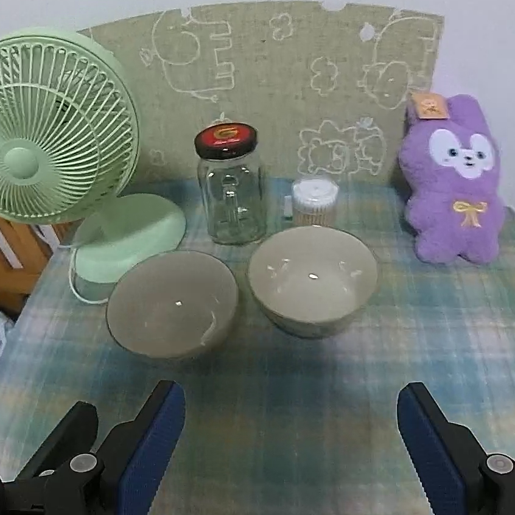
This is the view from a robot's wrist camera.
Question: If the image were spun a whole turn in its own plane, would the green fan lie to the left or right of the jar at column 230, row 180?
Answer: left

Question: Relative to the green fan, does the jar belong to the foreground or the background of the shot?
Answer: the background

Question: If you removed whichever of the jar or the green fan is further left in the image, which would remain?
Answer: the jar

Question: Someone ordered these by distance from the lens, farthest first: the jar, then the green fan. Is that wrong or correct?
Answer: correct

